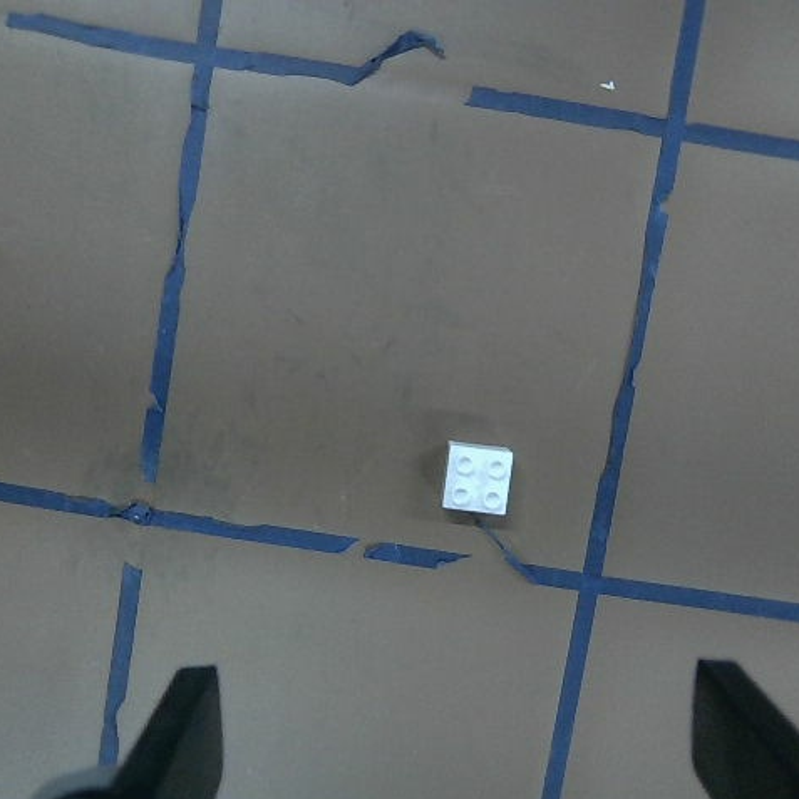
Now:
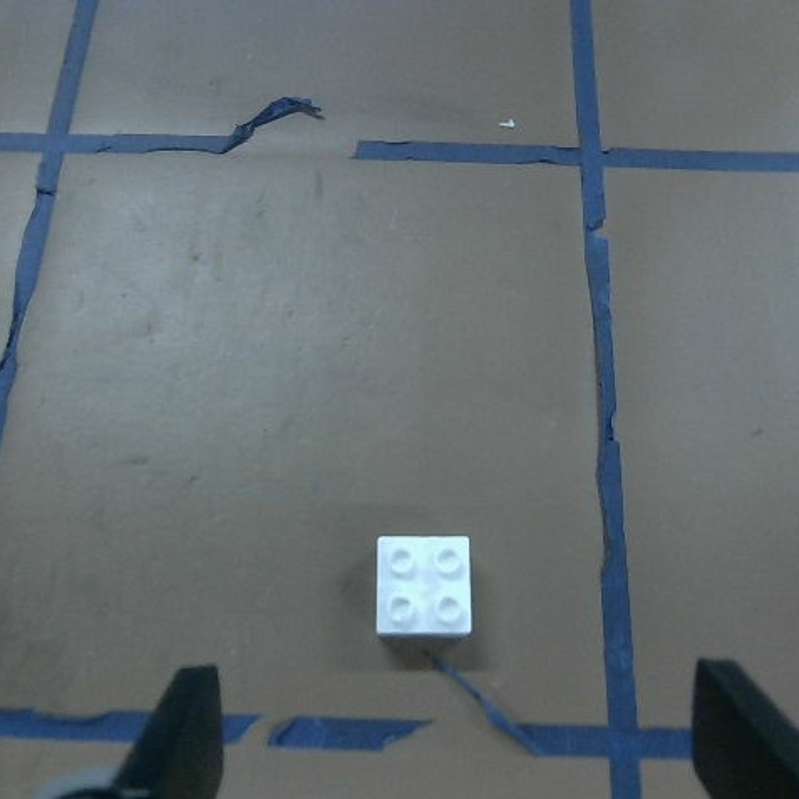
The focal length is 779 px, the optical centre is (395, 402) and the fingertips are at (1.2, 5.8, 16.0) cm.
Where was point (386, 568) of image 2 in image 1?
[453, 468]
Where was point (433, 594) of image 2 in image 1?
[483, 488]
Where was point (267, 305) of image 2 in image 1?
[382, 237]
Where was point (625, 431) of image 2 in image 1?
[642, 380]
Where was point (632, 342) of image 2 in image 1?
[666, 309]
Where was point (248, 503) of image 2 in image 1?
[359, 399]
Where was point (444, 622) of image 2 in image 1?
[488, 507]
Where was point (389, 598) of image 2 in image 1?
[453, 488]
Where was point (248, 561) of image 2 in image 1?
[357, 440]
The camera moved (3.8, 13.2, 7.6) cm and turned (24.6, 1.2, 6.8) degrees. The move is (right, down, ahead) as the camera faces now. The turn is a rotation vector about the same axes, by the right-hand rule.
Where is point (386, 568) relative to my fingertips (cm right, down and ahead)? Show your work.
Match in image 1: (453, 468)
Lens distortion: small
Without the rotation = (453, 468) rotated by (-24.6, -1.2, -6.8) degrees = (474, 832)
Parallax in y = 832 - 568 = 264 px
Pixels from centre = 832 - 402 = 430 px
Depth = (focal length · move down - pixels from centre · move ahead) / parallax = (779 · 13.2 - 430 · 7.6) / 264 = (10282.8 - 3268) / 264 = 7014.8 / 264 = 26.6 cm
Right of the camera = (x - centre x) · depth / focal length = (386 - 395) · 26.6 / 779 = -0.3 cm
Down from the camera = (y - centre y) · depth / focal length = (568 - 402) · 26.6 / 779 = 5.7 cm
Offset = (right, down, depth) - fingertips = (-0.3, 5.7, 26.6) - (1.2, 5.8, 16.0) = (-1.5, -0.1, 10.6) cm
Between the fingers? no
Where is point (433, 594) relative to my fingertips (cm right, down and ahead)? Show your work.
Match in image 1: (483, 488)
Lens distortion: small
Without the rotation = (483, 488) rotated by (-24.6, -1.2, -6.8) degrees = (512, 854)
Parallax in y = 854 - 594 = 260 px
Pixels from centre = 854 - 402 = 452 px
Depth = (focal length · move down - pixels from centre · move ahead) / parallax = (779 · 13.2 - 452 · 7.6) / 260 = (10282.8 - 3435.2) / 260 = 6847.6 / 260 = 26.3 cm
Right of the camera = (x - centre x) · depth / focal length = (433 - 395) · 26.3 / 779 = 1.3 cm
Down from the camera = (y - centre y) · depth / focal length = (594 - 402) · 26.3 / 779 = 6.5 cm
Offset = (right, down, depth) - fingertips = (1.3, 6.5, 26.3) - (1.2, 5.8, 16.0) = (0.1, 0.7, 10.3) cm
Between the fingers? no
